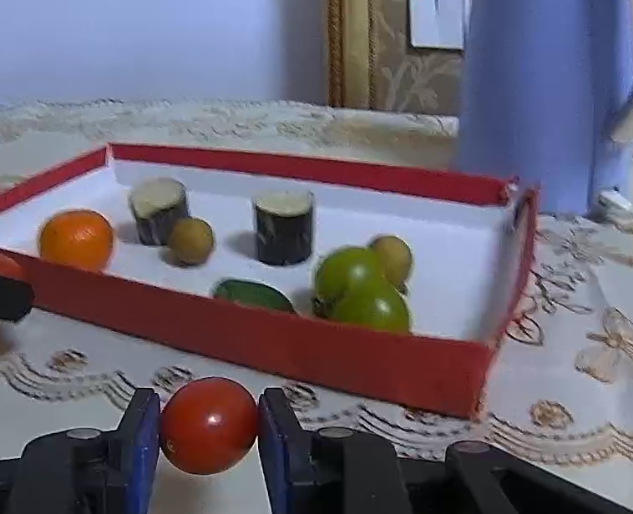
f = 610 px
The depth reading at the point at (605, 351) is 27.8 centimetres.
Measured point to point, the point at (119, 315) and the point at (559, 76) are 33.1 centimetres apart.
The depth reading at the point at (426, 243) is 37.8 centimetres.
